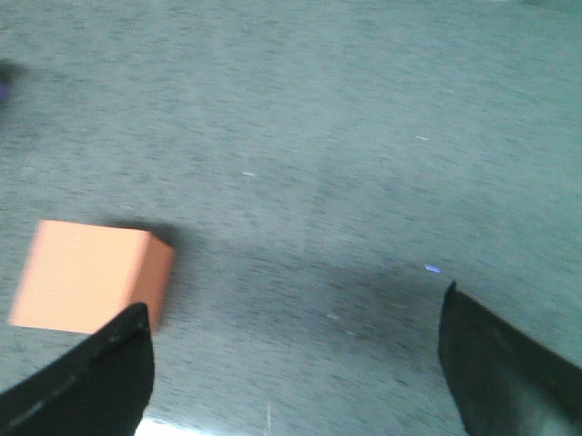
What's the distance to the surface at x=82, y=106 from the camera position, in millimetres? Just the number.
346
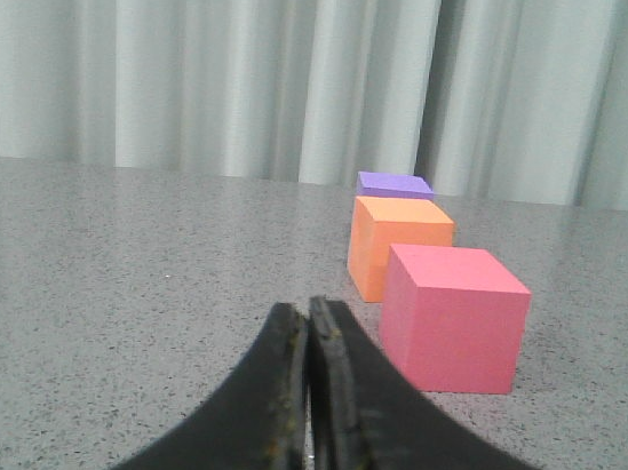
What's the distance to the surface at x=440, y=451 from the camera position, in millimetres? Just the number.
67
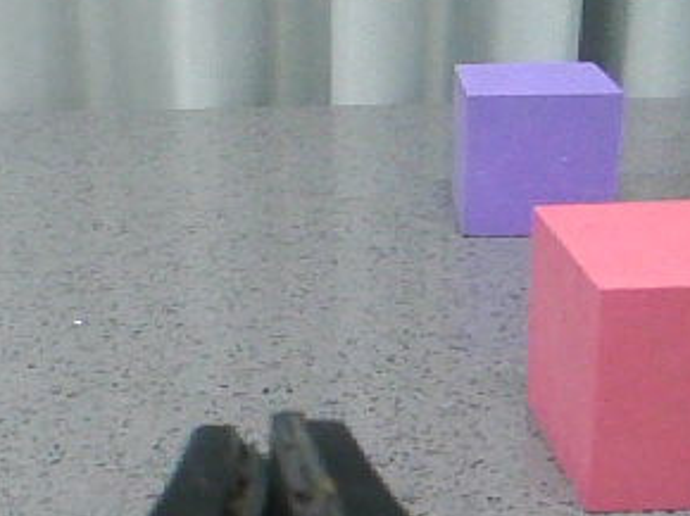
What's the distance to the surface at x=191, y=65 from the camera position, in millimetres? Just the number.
691
